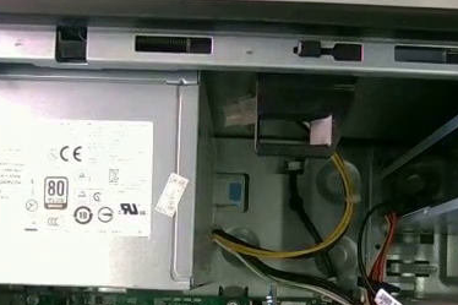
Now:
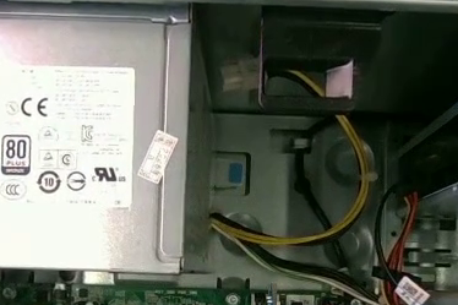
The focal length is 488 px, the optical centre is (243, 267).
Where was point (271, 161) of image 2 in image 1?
[267, 180]
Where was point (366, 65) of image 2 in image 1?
[344, 116]
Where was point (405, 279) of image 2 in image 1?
[381, 291]
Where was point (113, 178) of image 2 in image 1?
[135, 212]
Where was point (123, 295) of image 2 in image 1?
[134, 302]
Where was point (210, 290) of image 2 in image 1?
[212, 298]
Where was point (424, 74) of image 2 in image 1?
[398, 113]
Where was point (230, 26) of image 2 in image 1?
[231, 82]
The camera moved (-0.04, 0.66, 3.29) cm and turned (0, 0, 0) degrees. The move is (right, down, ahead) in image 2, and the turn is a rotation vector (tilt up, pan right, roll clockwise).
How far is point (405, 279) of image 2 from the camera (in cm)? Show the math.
Same point in image 1: (381, 291)
Lens distortion: small
Without the rotation = (381, 291) rotated by (0, 0, 0) degrees = (381, 291)
Disparity in x = 381 - 405 = -24 px
Pixels from centre = 381 - 243 = 138 px
Depth = (focal length × move right - pixels from centre × move ahead) / disparity = (488 × (-0.04) - 138 × 3.29) / (-24) = (-19.52 - 454.02) / (-24) = -473.54 / (-24) = 19.7 cm
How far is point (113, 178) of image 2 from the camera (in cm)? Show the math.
Same point in image 1: (135, 212)
Lens distortion: small
Without the rotation = (135, 212) rotated by (0, 0, 0) degrees = (135, 212)
Disparity in y = 212 - 178 = 34 px
Pixels from centre = 212 - 267 = -55 px
Depth = (focal length × move down - pixels from centre × move ahead) / disparity = (488 × 0.66 - (-55) × 3.29) / 34 = (322.08 - (-180.95)) / 34 = 503.03 / 34 = 14.8 cm
